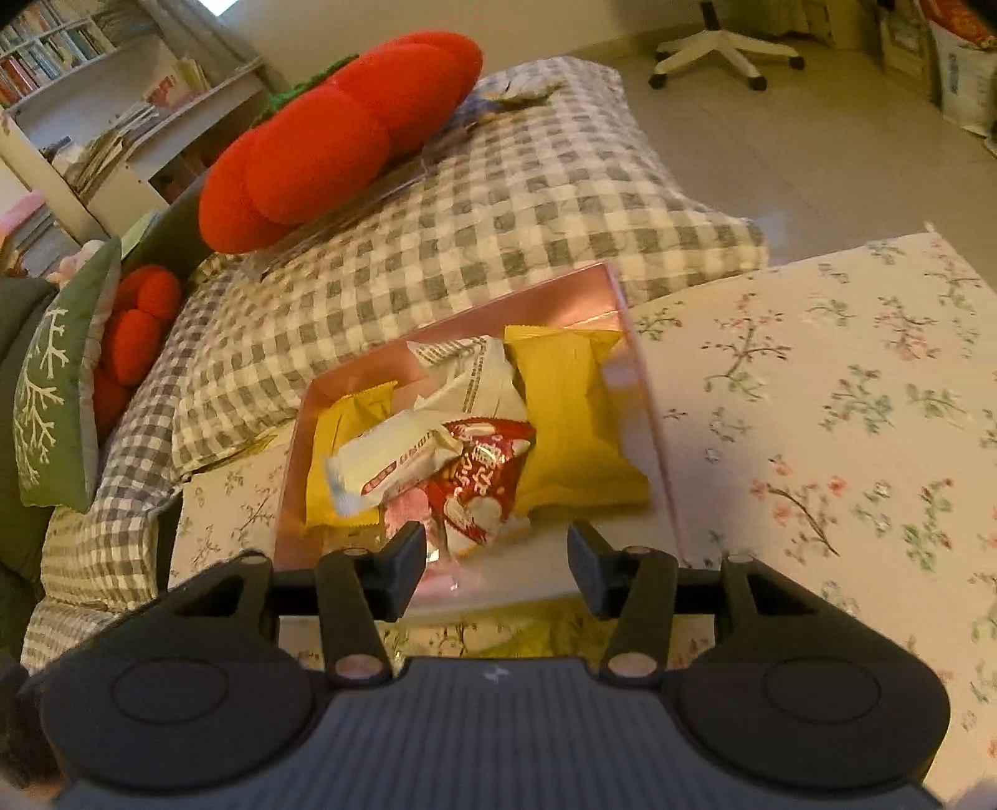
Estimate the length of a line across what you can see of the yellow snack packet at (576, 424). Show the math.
Actual size: about 9.7 cm
Endpoints: (572, 329), (581, 507)
Size in the image = sqrt((581 - 572)^2 + (507 - 329)^2) = 178 px
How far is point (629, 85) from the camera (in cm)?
126.4
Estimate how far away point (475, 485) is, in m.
0.236
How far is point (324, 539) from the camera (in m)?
0.307
